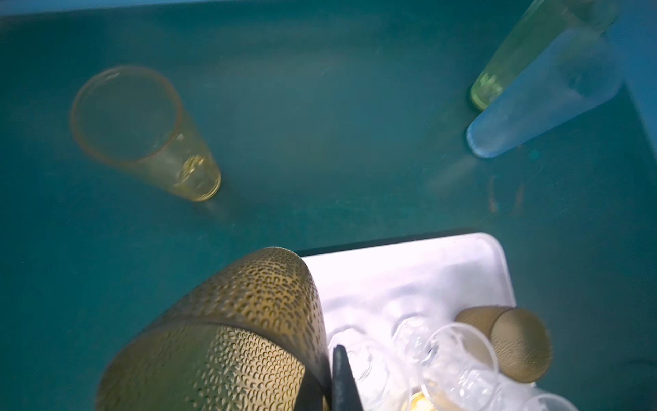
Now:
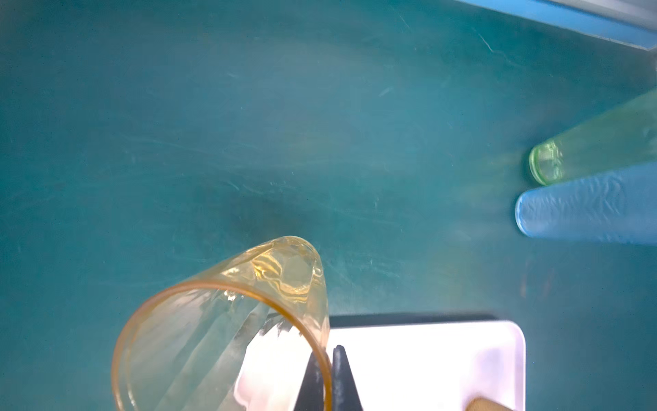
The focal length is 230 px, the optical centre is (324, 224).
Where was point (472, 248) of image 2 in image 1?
[432, 177]
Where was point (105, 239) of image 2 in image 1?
[131, 214]
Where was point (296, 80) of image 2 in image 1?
[254, 78]
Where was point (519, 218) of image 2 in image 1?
[474, 144]
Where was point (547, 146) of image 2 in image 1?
[483, 78]
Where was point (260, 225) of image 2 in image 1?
[242, 187]
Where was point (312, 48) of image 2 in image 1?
[263, 53]
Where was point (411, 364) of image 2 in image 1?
[392, 284]
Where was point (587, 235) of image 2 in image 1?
[520, 131]
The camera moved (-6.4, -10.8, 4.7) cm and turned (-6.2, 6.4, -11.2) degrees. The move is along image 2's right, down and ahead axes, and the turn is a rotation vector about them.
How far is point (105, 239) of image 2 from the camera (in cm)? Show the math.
Same point in image 1: (131, 214)
Lens distortion: small
Corrected for the turn = (131, 214) rotated by (6.2, -6.4, 11.2) degrees = (87, 141)
Parallax in y = 141 − 239 = -98 px
Pixels from centre = 141 − 224 = -83 px
Depth = (focal length × move down − pixels from centre × move ahead) ÷ parallax = (230 × (-10.8) − (-83) × 4.7) ÷ (-98) = (-2484 − (-390.1)) ÷ (-98) = -2093.9 ÷ (-98) = 21.4 cm
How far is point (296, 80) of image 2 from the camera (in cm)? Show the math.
Same point in image 1: (254, 78)
Lens distortion: small, but non-square pixels can throw off triangulation
Depth ≈ 26.8 cm
